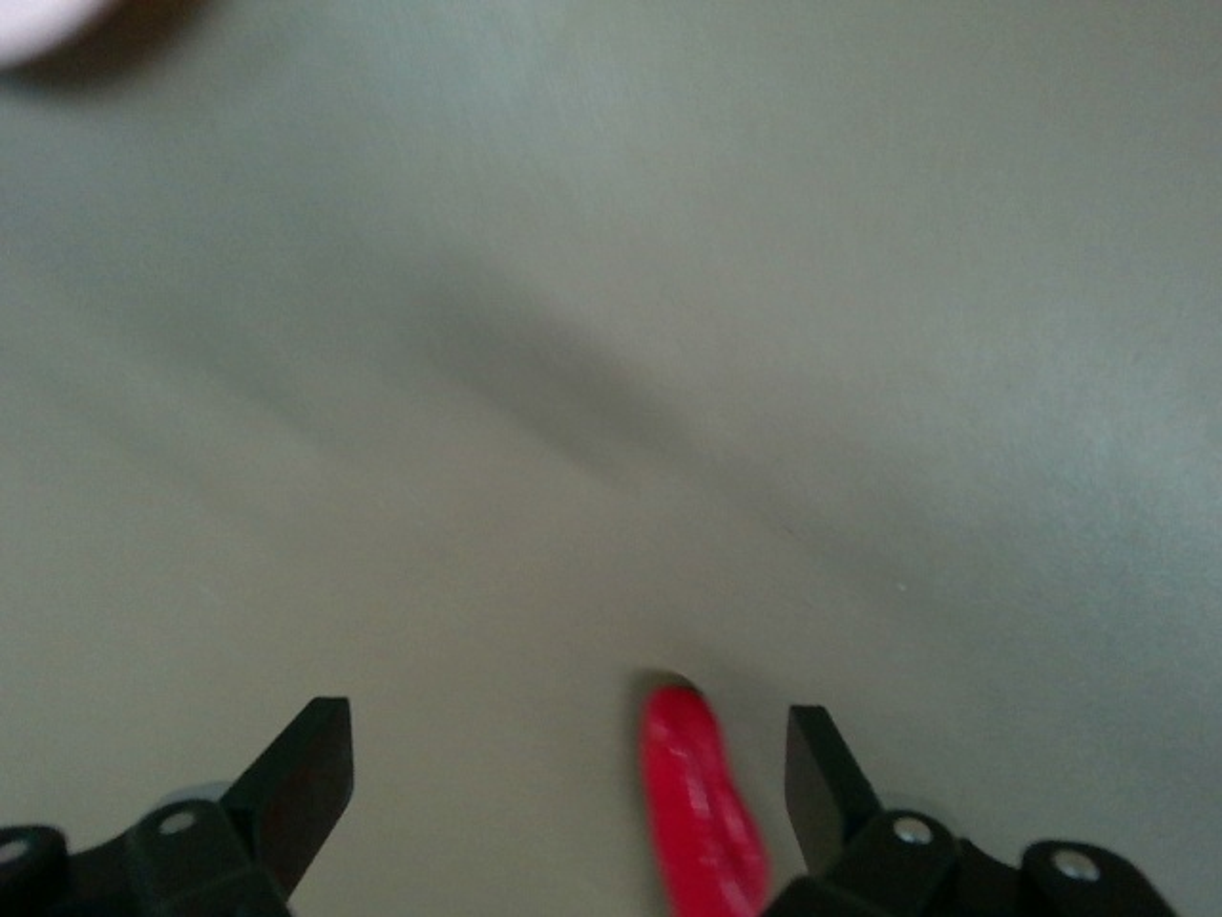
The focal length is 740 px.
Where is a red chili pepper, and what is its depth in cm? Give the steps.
Pixel: (711, 851)
Edges: (652, 819), (738, 793)
Size in pixels = √((738 − 652)² + (819 − 793)²) = 90 px
True size ≈ 3.3 cm
Depth = focal length × true size / size in pixels = 740 × 3.3 / 90 = 27.1 cm
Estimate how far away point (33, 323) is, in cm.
29.6
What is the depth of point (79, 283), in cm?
28.8
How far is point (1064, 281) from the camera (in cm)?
22.9
